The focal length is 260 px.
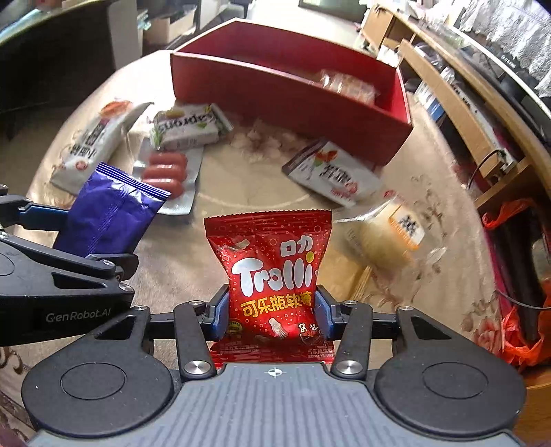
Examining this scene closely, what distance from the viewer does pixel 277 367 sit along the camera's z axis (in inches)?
2.30

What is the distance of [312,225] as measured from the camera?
139 millimetres

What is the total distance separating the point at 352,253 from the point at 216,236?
130 millimetres

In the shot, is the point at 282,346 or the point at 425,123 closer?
the point at 282,346

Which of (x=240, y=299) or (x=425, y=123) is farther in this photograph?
(x=425, y=123)

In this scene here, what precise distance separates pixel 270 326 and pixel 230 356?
26mm

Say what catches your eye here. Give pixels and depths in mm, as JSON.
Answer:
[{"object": "Trolli bag", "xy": [272, 271], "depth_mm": 134}, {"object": "table", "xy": [241, 178], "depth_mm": 236}]

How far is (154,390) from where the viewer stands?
0.045 meters

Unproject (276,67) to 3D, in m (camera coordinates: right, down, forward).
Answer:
(0.002, -0.261, 0.346)

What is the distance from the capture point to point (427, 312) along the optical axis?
0.672ft

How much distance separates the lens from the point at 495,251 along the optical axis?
0.396m

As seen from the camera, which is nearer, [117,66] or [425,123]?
[425,123]

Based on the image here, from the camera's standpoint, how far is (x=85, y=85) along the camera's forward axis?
410 millimetres

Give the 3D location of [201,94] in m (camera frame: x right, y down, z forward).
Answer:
(-0.086, -0.163, 0.262)

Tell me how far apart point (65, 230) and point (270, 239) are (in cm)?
15.1

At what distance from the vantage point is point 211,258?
0.197 meters

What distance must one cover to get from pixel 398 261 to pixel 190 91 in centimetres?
28.6

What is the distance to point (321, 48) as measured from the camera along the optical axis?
1.042 feet
